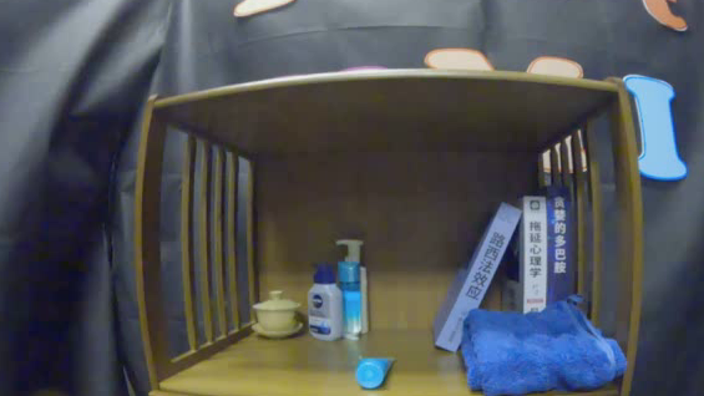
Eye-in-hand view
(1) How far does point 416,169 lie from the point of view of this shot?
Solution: around 29.0 inches
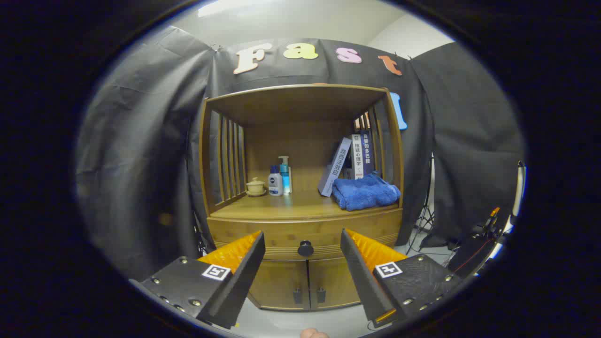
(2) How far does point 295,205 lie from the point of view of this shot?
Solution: around 17.8 inches
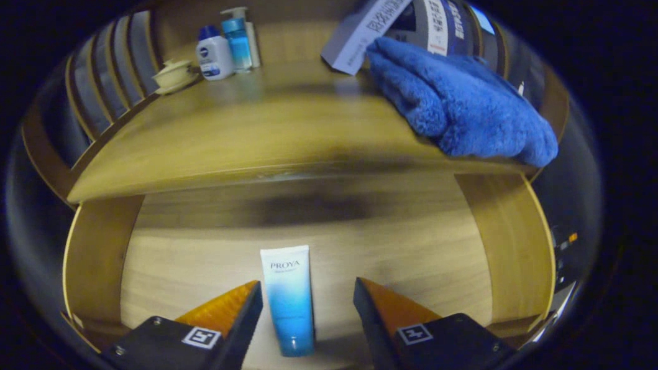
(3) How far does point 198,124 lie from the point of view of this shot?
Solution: around 6.0 inches
